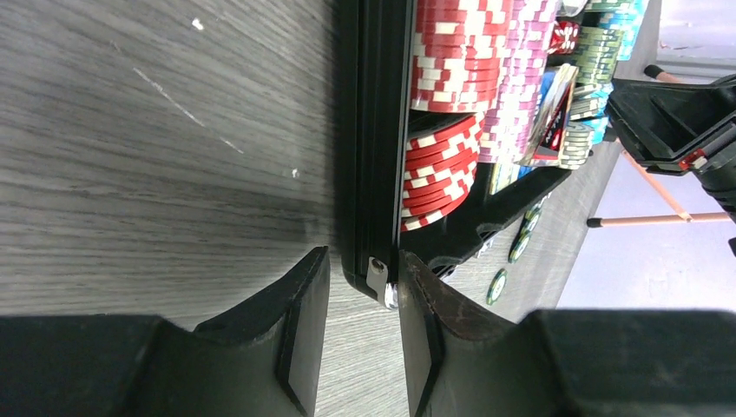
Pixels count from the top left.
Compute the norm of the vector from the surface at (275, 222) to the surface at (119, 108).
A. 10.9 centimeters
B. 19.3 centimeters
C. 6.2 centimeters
C
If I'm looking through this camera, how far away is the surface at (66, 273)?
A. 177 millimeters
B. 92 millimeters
B
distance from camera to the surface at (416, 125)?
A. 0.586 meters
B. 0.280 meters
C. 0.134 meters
C
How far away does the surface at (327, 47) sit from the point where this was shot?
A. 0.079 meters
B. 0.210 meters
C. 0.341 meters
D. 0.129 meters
D
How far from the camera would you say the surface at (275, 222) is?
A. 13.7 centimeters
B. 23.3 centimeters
A
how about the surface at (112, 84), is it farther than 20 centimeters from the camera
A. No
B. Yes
A
